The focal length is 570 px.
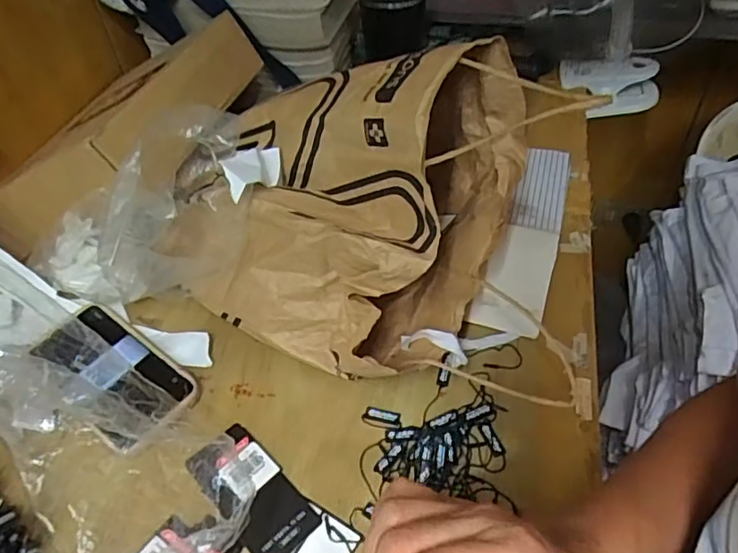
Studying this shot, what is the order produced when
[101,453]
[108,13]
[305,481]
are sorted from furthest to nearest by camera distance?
[108,13] > [305,481] > [101,453]

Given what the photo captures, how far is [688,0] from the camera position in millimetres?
741

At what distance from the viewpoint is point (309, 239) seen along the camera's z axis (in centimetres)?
42.5

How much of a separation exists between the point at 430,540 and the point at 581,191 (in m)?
0.503

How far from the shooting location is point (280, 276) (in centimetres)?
45.7

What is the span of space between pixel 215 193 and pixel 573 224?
0.365m

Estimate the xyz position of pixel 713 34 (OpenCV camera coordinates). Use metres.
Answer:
(0.464, -0.326, 0.751)

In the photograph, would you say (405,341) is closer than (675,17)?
Yes

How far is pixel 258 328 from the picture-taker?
0.479m

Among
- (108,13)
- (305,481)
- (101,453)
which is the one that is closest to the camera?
(101,453)

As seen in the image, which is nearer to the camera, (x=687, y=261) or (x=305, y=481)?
(x=305, y=481)

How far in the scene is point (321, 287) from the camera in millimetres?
454

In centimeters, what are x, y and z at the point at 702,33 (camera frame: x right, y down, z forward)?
(45.0, -32.8, 75.2)

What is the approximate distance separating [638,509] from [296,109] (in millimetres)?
376

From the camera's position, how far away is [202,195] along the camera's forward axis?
49.5cm

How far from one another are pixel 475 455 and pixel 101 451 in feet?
0.861

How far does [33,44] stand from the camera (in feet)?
2.045

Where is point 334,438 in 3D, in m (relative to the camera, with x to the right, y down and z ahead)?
(-0.027, 0.127, 0.447)

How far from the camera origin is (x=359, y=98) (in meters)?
0.427

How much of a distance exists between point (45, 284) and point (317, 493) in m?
0.328

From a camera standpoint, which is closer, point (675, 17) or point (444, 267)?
point (444, 267)

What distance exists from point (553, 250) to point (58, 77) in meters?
0.595

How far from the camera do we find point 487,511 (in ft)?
0.764
